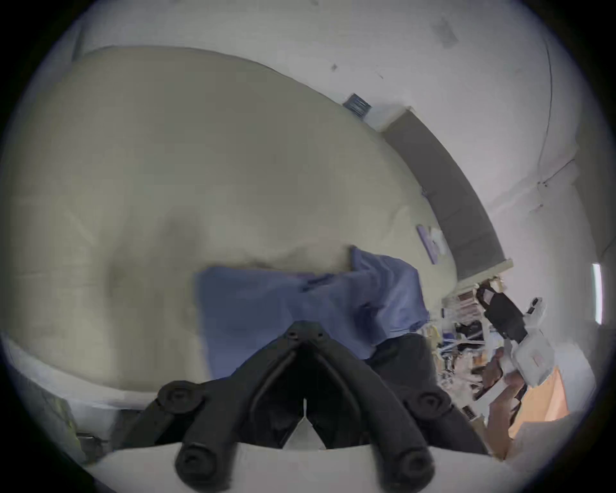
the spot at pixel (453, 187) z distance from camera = 73.6 centimeters
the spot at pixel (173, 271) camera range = 15.3 centimeters
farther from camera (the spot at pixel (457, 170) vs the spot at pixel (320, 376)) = The spot at pixel (457, 170)
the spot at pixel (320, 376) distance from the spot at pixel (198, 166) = 27.5 centimeters
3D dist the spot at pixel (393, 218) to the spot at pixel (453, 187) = 60.4 centimeters
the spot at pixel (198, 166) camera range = 21.0 centimeters
